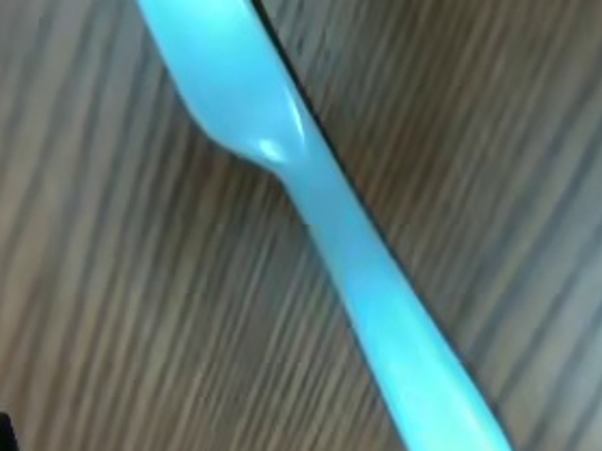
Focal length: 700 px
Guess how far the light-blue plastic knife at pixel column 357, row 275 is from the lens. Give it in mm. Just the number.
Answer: 160
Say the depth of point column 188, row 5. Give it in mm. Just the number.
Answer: 143
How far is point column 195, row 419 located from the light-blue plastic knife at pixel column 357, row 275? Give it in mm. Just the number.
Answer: 58
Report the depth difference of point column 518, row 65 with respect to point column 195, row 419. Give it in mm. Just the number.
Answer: -37
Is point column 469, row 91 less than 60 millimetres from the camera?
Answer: No
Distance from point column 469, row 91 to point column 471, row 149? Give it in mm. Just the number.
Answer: 13
